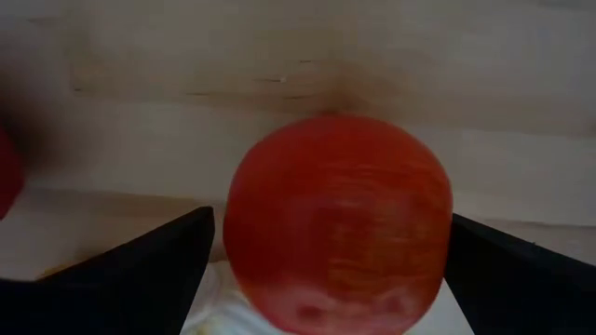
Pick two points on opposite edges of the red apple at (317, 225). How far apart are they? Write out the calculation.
True size ≈ 6.3 cm
Opposite edges: (224, 225), (449, 225)
Size in pixels = 449 − 224 = 225 px
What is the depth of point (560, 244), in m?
0.157
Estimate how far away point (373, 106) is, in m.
0.125
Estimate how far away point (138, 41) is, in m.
0.115
